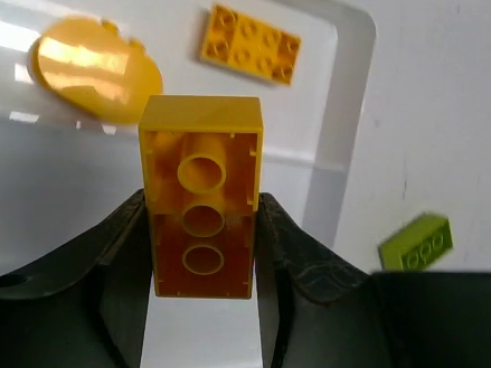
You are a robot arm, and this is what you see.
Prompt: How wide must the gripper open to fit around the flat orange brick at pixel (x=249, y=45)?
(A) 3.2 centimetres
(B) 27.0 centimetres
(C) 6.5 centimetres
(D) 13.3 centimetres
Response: A

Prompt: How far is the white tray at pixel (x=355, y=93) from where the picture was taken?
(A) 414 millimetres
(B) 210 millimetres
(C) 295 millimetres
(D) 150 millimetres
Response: C

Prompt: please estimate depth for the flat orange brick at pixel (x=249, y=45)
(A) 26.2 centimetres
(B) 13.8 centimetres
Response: A

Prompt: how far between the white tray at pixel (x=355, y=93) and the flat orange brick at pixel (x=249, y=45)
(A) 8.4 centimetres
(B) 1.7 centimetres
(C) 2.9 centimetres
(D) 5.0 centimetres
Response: A

